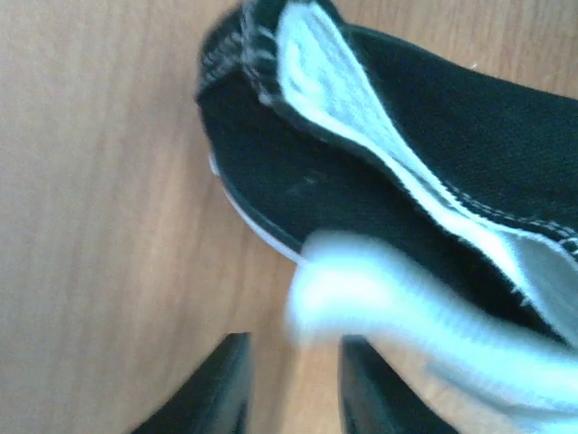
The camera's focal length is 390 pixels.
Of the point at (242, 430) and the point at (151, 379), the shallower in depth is the point at (242, 430).
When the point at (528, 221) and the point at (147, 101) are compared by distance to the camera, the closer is the point at (528, 221).
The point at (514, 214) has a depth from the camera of 80mm.
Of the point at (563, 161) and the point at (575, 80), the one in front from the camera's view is the point at (563, 161).
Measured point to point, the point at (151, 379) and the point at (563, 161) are 129mm apart.
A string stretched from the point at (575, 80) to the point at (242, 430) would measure 137mm.
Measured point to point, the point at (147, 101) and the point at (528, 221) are 115mm apart.
